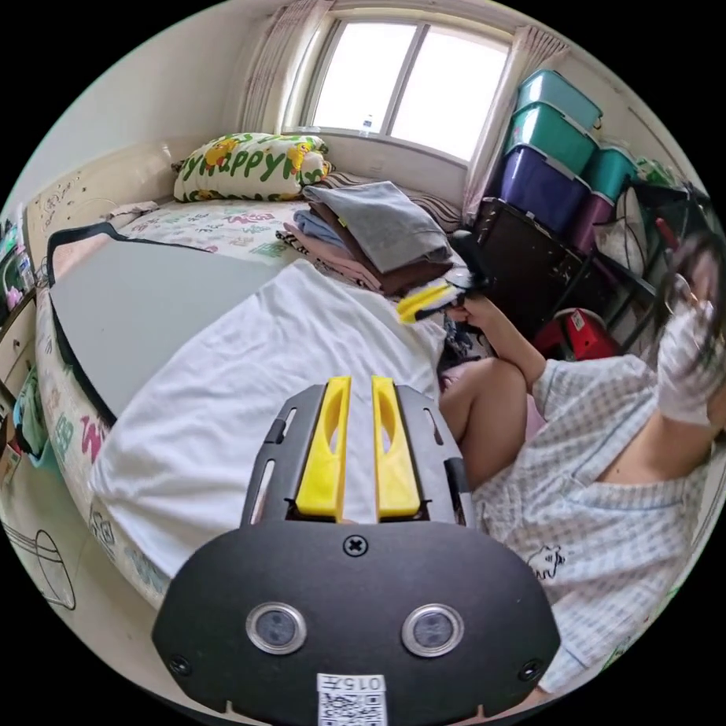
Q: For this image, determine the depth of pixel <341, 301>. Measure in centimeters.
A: Pixel <341, 301> lies at roughly 42.5 centimeters from the camera.
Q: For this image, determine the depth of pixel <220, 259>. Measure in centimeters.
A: Pixel <220, 259> lies at roughly 48.5 centimeters from the camera.
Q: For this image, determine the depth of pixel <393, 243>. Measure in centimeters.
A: Pixel <393, 243> lies at roughly 52.6 centimeters from the camera.
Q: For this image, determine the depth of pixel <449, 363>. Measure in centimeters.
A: Pixel <449, 363> lies at roughly 76.3 centimeters from the camera.
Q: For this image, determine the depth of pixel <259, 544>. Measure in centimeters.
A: Pixel <259, 544> lies at roughly 4.1 centimeters from the camera.
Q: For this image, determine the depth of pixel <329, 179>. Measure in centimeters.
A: Pixel <329, 179> lies at roughly 116.2 centimeters from the camera.
